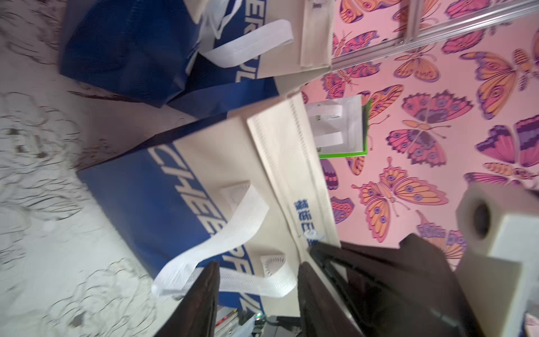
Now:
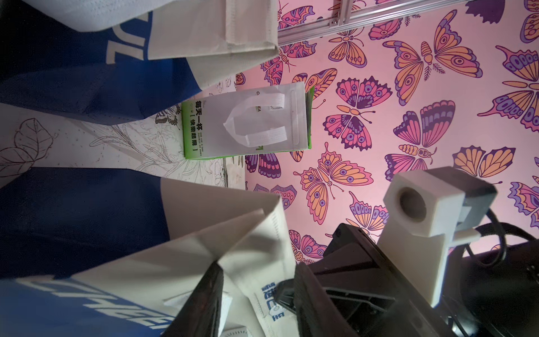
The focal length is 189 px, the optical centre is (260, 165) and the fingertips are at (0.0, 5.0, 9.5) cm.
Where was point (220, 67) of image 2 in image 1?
[294, 80]
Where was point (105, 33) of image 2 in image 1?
[235, 67]
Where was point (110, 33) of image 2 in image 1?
[237, 67]
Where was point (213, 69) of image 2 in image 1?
[289, 82]
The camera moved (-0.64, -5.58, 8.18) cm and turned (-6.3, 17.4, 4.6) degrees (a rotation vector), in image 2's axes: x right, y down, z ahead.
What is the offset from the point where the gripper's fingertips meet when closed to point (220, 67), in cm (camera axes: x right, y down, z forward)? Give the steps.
Same point in image 1: (294, 80)
Lens distortion: small, but non-square pixels can throw off triangulation
Depth by eye: about 14.5 cm
Right of the camera: about -3.1 cm
Down from the camera: about -7.0 cm
From the fingertips = (right, down, depth) - fingertips = (-3.1, -7.0, 14.5) - (0.0, 5.0, 9.5) = (-3.1, -12.0, 5.0) cm
Would closing now pinch that exact spot? no
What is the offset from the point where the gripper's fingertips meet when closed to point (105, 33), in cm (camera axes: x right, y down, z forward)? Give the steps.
Same point in image 1: (235, 67)
Lens distortion: small
Without the rotation = (235, 67) rotated by (6.3, -17.4, -4.6) degrees = (157, 32)
Disparity in x = 157 - 105 = 52 px
Pixels from centre = 157 - 260 = -103 px
Depth = (focal length * move right - pixels from centre * move ahead) / disparity = (189 * (-0.64) - (-103) * 8.18) / 52 = (-120.96 - (-842.54)) / 52 = 721.58 / 52 = 13.9 cm
Right of the camera: about -11.4 cm
Down from the camera: about -9.1 cm
From the fingertips = (right, down, depth) - fingertips = (-11.4, -9.1, 13.9) - (0.0, 5.0, 9.5) = (-11.4, -14.1, 4.4) cm
Would closing now pinch that exact spot? no
